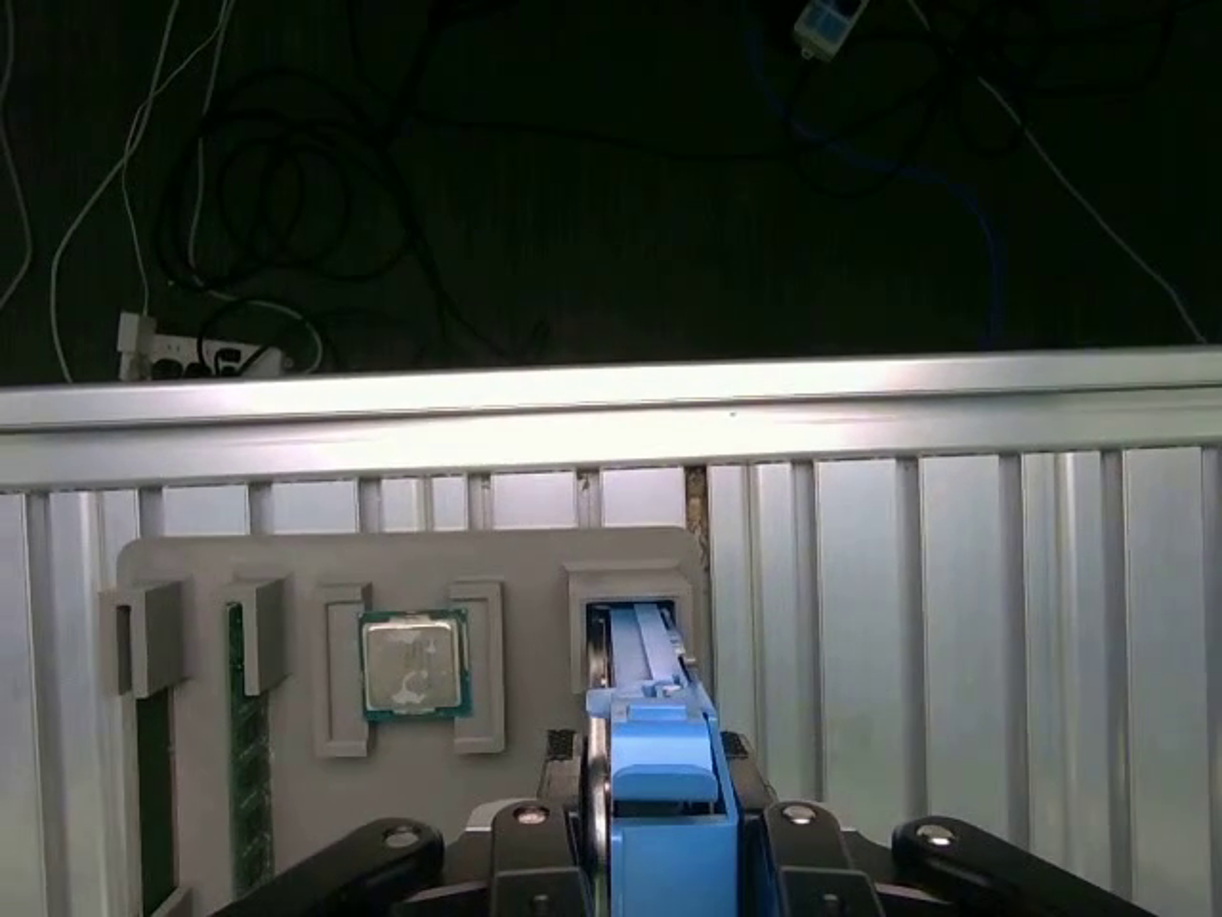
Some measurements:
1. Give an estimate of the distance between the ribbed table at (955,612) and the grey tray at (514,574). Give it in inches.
6.5
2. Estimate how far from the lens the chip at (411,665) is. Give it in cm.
25.4
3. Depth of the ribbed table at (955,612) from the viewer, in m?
0.282
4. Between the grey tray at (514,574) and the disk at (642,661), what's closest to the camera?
disk
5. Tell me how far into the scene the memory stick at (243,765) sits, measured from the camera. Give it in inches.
9.7
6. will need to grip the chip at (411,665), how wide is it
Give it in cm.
3.6
